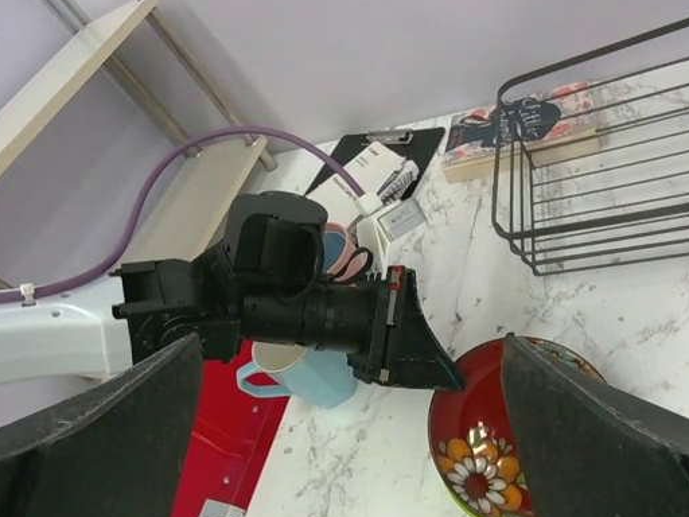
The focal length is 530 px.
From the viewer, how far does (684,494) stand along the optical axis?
0.211 feet

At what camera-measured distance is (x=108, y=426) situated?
0.304ft

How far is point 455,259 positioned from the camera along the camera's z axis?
648mm

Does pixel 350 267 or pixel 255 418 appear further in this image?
pixel 255 418

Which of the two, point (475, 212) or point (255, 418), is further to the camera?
point (475, 212)

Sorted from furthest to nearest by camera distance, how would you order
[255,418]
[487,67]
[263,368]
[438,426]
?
[487,67]
[255,418]
[263,368]
[438,426]

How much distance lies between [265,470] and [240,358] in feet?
0.532

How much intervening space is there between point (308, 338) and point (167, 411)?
0.963 ft

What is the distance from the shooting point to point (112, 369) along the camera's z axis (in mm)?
360

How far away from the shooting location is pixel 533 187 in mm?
661

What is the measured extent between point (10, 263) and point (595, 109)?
84.9 cm

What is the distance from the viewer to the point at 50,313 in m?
0.341

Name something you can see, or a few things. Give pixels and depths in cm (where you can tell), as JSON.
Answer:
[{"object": "light blue handled mug", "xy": [303, 374], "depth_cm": 52.8}, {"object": "pink cup", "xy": [355, 261]}]

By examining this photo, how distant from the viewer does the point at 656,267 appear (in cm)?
51.4

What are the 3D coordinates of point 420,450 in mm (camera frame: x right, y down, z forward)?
(76, 190, 514)

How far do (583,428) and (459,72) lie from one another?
2.531 ft

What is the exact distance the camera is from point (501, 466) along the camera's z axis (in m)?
0.426

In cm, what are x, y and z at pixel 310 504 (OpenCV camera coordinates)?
(-3.5, 25.4, 53.4)
